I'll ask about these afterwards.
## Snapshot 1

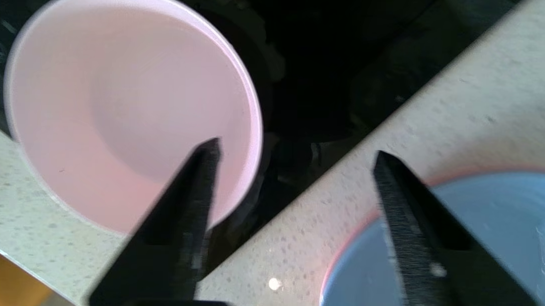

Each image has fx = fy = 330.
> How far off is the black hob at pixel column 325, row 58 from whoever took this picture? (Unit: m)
0.192 m
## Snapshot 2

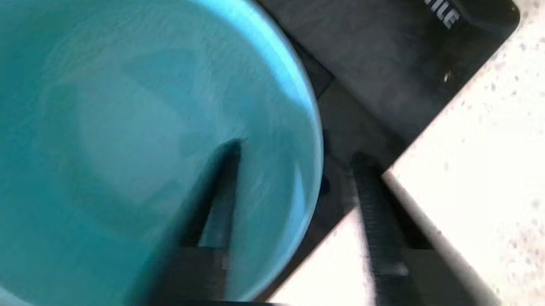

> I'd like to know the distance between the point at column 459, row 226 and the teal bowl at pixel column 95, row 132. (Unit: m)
0.196 m
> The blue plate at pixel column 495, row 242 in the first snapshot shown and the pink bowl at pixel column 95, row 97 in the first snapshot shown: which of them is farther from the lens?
The blue plate
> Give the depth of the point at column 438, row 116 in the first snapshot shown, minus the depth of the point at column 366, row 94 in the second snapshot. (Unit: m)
0.045 m
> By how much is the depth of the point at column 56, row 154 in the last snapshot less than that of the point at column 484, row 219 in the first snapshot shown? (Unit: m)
0.077 m
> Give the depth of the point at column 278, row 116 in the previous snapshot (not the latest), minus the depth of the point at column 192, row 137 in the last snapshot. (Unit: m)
0.045 m
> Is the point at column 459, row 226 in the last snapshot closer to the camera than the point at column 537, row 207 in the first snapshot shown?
Yes
